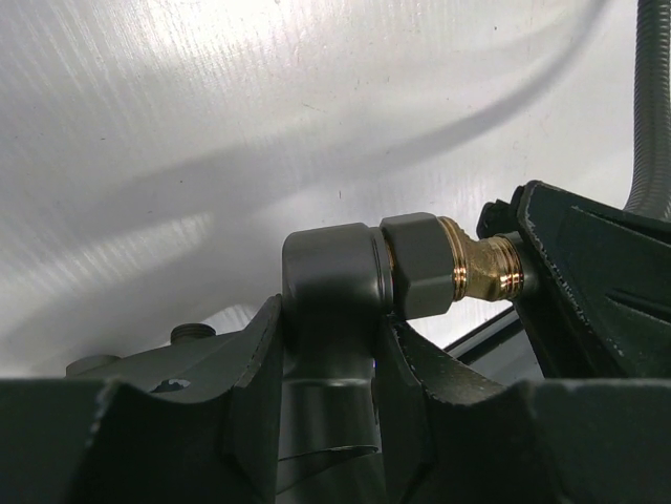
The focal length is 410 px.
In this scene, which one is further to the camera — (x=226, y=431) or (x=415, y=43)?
(x=415, y=43)

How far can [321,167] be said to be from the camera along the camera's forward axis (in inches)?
7.59

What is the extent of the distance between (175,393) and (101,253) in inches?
4.87

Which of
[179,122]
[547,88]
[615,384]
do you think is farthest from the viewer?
[547,88]

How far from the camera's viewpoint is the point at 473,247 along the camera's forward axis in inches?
4.74

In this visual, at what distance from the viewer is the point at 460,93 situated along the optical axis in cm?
20.8

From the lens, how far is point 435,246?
0.116 metres

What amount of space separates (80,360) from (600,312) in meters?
0.204

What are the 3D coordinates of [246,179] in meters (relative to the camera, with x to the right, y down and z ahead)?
(-0.039, -0.034, 0.179)

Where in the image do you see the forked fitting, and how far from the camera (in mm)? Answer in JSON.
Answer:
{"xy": [330, 277], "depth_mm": 114}

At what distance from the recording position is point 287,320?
0.124 m

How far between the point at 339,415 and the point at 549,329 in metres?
0.071

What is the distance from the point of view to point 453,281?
115mm

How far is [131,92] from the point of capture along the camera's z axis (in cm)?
14.4

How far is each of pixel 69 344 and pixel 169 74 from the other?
0.402 feet

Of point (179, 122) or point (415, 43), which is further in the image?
point (415, 43)

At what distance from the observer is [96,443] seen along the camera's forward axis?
0.036 metres

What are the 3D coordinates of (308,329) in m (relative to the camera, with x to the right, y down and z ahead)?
(-0.008, 0.021, 0.121)
